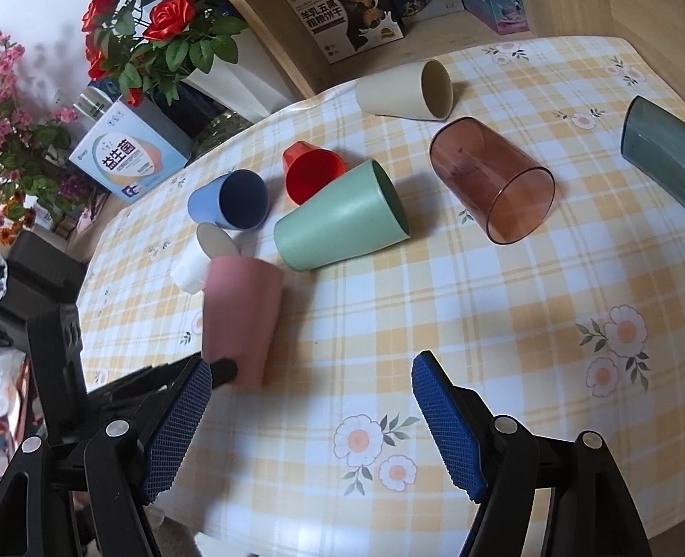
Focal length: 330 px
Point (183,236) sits 0.45 m from the camera.
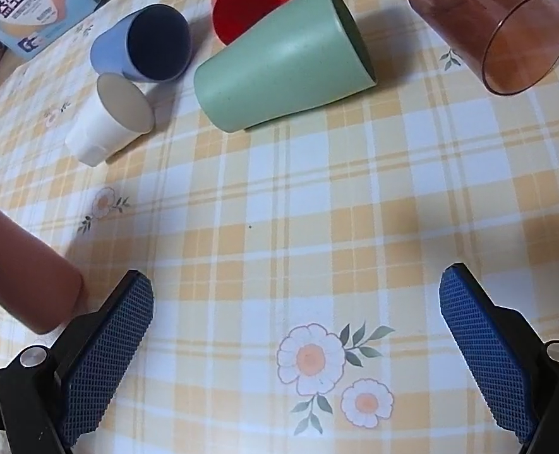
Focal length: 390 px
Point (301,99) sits 0.22 m from the camera.
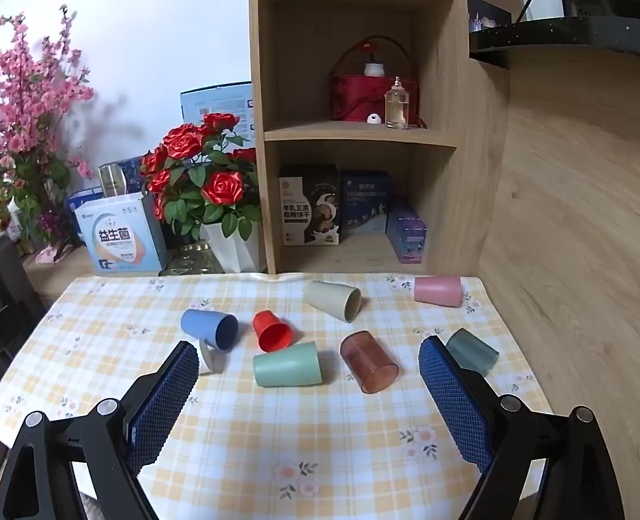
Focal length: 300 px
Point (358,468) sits 0.34 m from the camera.
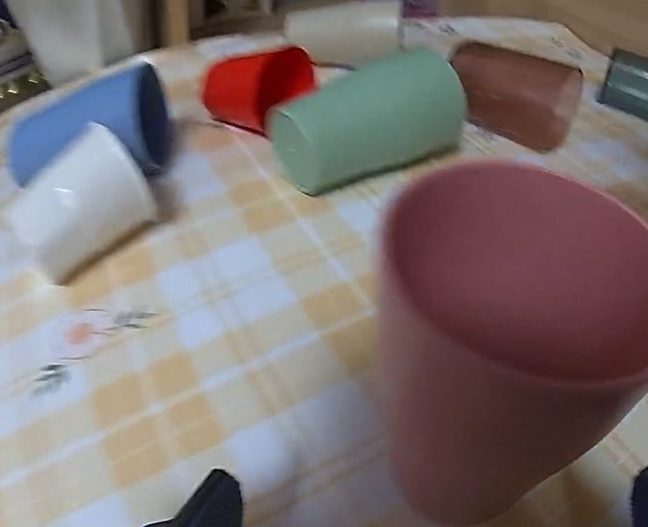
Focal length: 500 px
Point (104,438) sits 0.18 m from the camera.
